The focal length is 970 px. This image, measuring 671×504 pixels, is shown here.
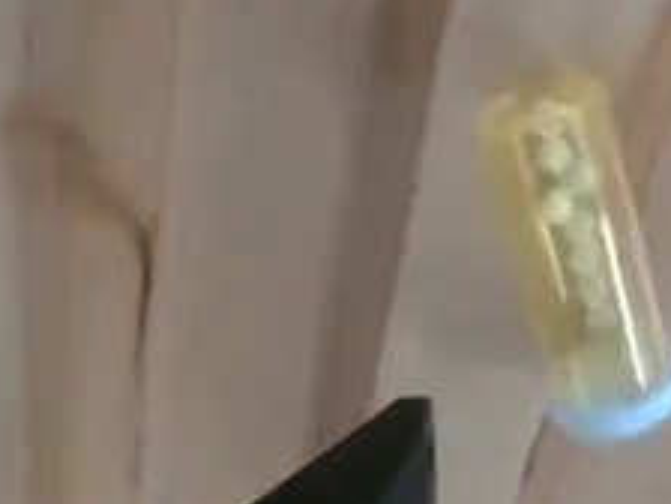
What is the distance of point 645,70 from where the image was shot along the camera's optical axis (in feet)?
0.546

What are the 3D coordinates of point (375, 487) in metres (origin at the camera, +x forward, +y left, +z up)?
(0.081, -0.004, -0.019)

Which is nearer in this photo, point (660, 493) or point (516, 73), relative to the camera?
point (516, 73)

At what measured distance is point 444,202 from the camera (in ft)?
0.592

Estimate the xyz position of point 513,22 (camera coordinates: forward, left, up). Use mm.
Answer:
(165, -31, 39)

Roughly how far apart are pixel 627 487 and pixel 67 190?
130 mm

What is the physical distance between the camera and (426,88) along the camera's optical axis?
17.1 cm

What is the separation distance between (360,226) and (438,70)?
33 millimetres

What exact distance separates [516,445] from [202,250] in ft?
0.251

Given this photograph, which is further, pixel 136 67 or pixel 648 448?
pixel 648 448

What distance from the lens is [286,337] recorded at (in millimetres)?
196

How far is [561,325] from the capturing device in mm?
190

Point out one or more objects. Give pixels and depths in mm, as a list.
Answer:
- small yellowish vial (579,259): 184 mm

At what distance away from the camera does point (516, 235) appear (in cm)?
18.2

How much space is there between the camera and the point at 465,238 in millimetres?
184

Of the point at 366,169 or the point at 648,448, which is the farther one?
the point at 648,448

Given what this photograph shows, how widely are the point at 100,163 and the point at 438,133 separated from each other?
60mm

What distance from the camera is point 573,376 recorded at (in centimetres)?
19.5
